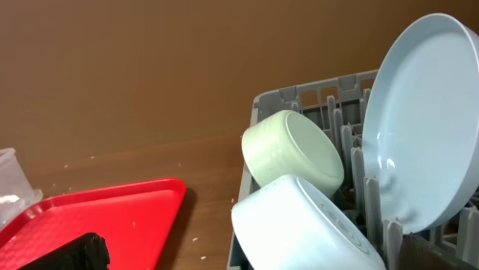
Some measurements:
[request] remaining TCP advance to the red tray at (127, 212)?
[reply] 12.0 inches.
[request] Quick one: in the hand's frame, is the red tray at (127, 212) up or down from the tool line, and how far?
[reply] Down: 9.0 inches.
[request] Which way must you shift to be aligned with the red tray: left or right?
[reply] Left.
